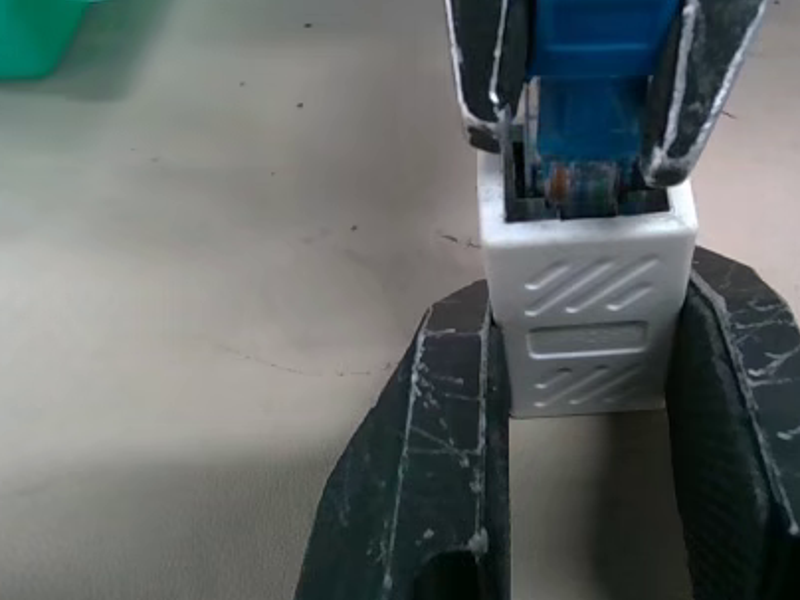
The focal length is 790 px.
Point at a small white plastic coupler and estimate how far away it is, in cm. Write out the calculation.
Location: (587, 309)
Opposite edges: (488, 285), (686, 285)
Span in the image = 686 − 488 = 198 px
Physical span ≈ 2.0 cm
Depth = focal length × physical span ÷ span in the image = 790 × 2.0 ÷ 198 = 8.0 cm
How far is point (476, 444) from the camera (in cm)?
6.5
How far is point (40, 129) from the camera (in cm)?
12.8
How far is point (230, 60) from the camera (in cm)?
13.6
